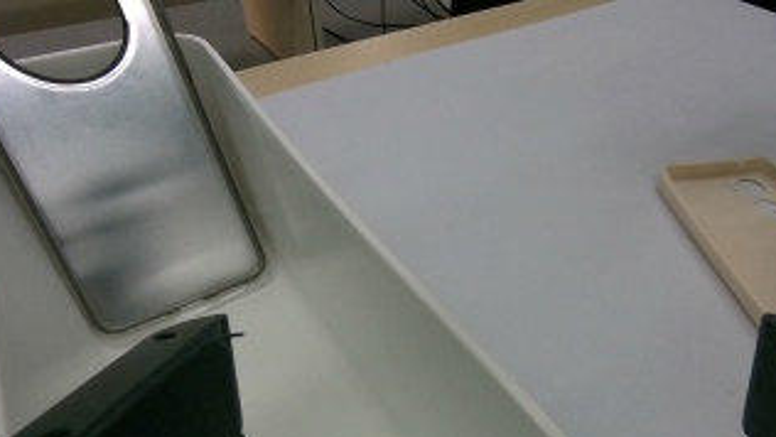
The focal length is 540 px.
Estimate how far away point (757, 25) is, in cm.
52.4
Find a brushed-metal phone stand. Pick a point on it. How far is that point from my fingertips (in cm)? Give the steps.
Where the fingertips would meet: pixel (494, 330), depth ≈ 11.4 cm
Brushed-metal phone stand: pixel (114, 158), depth ≈ 22.6 cm
Forward = object depth - fingertip depth = 22.6 - 11.4 = 11.2 cm
Right of the fingertips ≈ -15.3 cm
Down from the fingertips ≈ -6.6 cm
Straight-line distance = √(forward² + right² + down²) = √(11.2² + (-15.3)² + (-6.6)²) = 20.1 cm
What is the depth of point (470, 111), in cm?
39.4
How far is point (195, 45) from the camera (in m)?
0.235
